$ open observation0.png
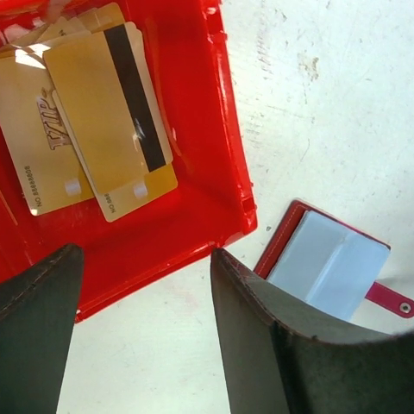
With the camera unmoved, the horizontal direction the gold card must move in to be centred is right.
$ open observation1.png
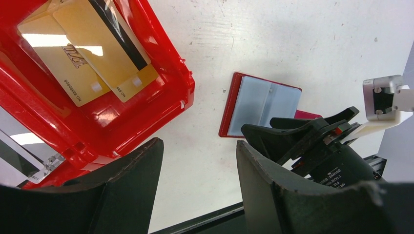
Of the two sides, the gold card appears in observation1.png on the left.
